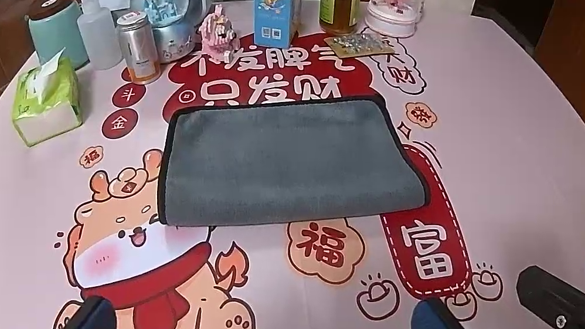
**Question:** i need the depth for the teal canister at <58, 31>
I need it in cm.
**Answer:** 51 cm

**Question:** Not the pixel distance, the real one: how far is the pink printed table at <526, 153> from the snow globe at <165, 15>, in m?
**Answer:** 0.62 m

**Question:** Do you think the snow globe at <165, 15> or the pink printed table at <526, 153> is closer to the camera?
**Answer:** the pink printed table

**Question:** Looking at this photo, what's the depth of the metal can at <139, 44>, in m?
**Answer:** 0.49 m

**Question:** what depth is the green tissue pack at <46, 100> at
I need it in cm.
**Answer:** 44 cm

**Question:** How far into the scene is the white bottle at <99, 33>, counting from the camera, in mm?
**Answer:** 523 mm

